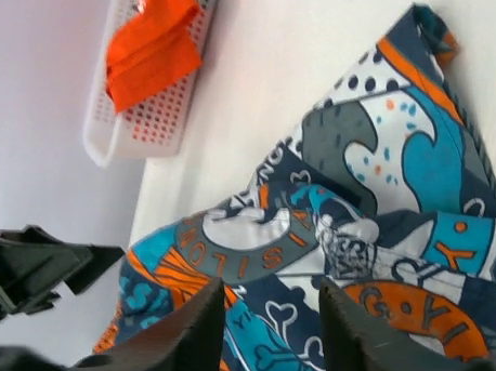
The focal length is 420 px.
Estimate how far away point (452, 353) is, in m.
0.21
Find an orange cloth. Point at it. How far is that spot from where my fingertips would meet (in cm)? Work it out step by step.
Where the fingertips would meet: pixel (272, 279), depth ≈ 14.9 cm
Orange cloth: pixel (152, 52), depth ≈ 53.2 cm
Forward = object depth − fingertip depth = 53.2 − 14.9 = 38.3 cm
Right of the fingertips ≈ -15.6 cm
Down from the fingertips ≈ -24.4 cm
Straight-line distance = √(forward² + right² + down²) = √(38.3² + (-15.6)² + (-24.4)²) = 48.0 cm
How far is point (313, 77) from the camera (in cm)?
38.9
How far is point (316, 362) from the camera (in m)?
0.29
